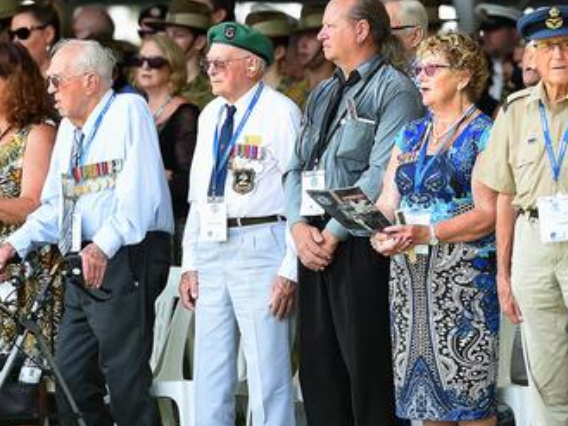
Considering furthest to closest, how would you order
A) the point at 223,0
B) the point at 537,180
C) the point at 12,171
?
the point at 223,0 → the point at 12,171 → the point at 537,180

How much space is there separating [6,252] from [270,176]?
1156 millimetres

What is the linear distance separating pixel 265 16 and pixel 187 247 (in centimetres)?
519

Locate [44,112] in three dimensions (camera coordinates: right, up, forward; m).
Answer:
(-0.98, 0.41, 18.28)

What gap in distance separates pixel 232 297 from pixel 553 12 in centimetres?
234

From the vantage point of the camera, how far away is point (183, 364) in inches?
747

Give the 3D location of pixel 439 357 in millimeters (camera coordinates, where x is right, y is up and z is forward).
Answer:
(537, -502, 15436)

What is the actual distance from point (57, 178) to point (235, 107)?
0.93 meters

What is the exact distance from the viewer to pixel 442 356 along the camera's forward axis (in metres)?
15.4

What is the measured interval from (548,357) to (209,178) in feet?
7.67

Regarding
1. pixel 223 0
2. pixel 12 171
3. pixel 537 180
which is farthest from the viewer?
pixel 223 0

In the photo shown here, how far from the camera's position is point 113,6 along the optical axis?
42.0 meters

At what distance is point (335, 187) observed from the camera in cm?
1612

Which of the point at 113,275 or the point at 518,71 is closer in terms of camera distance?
the point at 113,275

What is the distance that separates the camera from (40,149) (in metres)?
18.1

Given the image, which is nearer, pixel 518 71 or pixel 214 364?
pixel 214 364

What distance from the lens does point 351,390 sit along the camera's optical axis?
1626 cm

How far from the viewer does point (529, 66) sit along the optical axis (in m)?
15.4

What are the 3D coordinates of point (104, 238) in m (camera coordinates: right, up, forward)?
(-0.67, -0.10, 16.75)

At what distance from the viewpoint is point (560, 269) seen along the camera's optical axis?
1472 centimetres

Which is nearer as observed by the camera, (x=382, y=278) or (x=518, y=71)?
(x=382, y=278)

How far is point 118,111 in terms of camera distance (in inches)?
682

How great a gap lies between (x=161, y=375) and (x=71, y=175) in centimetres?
124
